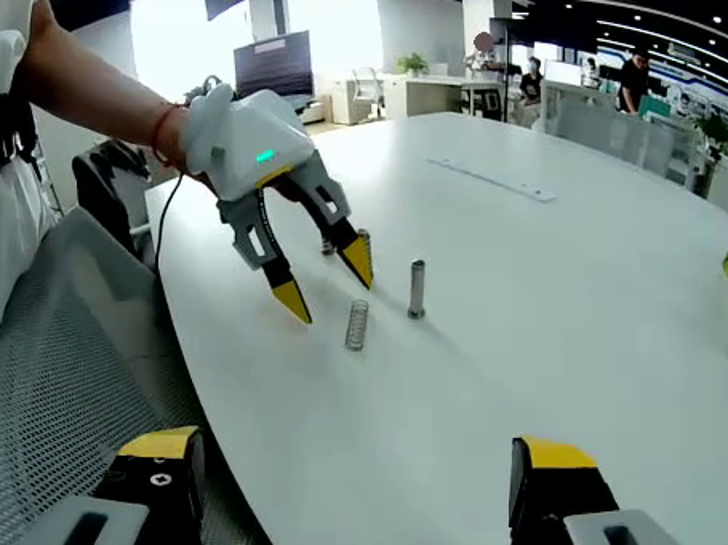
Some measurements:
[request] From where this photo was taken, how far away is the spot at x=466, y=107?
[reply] Looks like 3.971 m.
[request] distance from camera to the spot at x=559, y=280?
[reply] The spot at x=559, y=280 sits about 0.345 m away.
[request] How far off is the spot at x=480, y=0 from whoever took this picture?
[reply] 4.200 m from the camera.
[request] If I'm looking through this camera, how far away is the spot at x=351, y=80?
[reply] Roughly 4.193 m.
